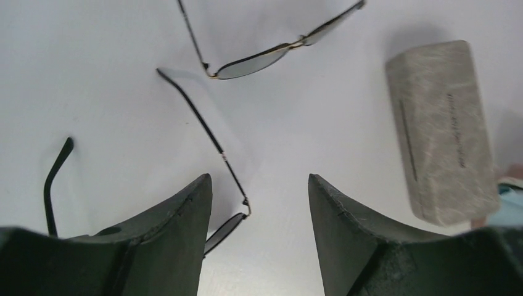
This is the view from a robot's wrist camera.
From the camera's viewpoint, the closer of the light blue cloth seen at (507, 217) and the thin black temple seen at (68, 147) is the thin black temple.
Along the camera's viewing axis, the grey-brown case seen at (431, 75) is 0.228 m out.
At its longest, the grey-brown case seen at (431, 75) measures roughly 0.157 m.
